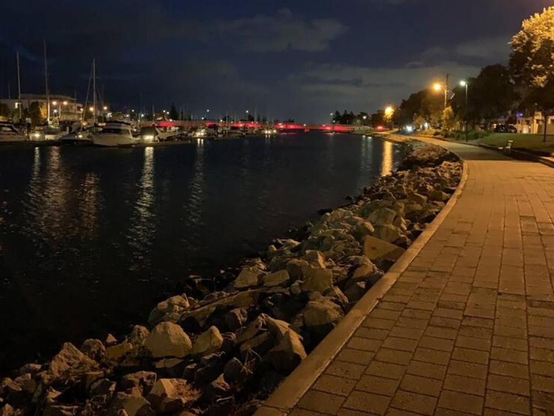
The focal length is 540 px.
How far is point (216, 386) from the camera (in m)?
5.074
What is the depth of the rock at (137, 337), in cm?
750.4
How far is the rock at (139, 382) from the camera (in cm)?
566.8
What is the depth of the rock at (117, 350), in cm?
707.4
